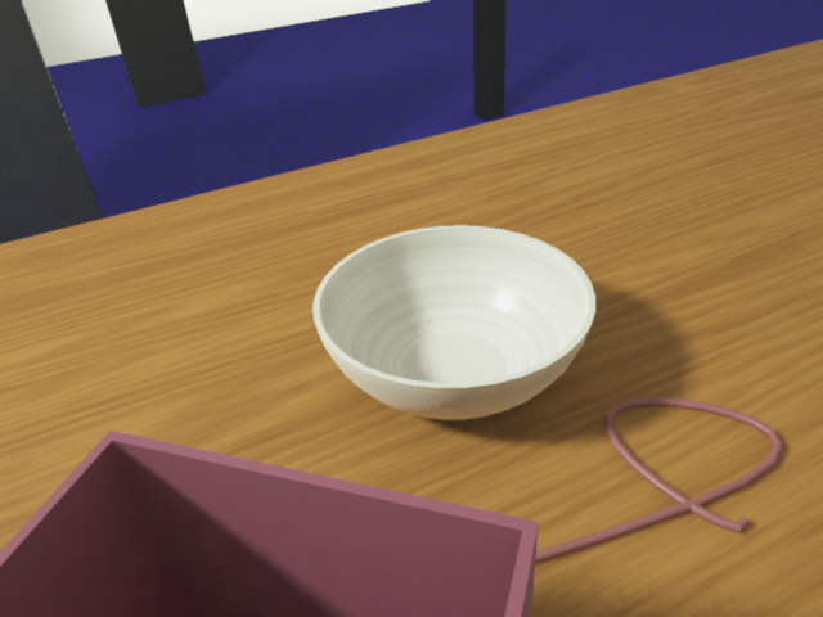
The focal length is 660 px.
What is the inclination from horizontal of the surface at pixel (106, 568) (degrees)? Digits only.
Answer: 90
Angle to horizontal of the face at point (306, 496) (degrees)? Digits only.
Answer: 90
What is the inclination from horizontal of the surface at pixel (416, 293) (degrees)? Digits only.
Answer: 49
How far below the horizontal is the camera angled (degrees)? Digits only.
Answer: 36
